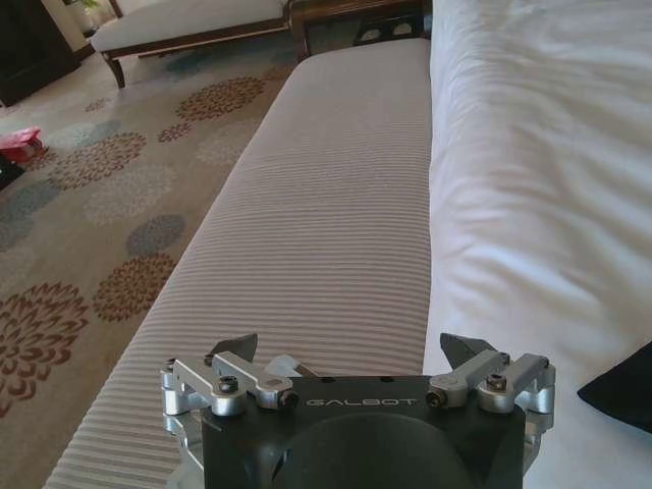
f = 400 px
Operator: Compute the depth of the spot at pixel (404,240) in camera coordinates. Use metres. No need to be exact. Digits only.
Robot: 0.62
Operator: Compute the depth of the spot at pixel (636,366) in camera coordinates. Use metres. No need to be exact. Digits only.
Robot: 0.24
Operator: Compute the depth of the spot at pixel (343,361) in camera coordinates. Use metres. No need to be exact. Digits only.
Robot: 0.48
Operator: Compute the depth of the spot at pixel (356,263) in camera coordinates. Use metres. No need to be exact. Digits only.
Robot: 0.60
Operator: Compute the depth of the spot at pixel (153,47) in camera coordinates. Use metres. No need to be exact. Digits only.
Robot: 2.42
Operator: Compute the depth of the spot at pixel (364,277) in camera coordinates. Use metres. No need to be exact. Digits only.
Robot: 0.58
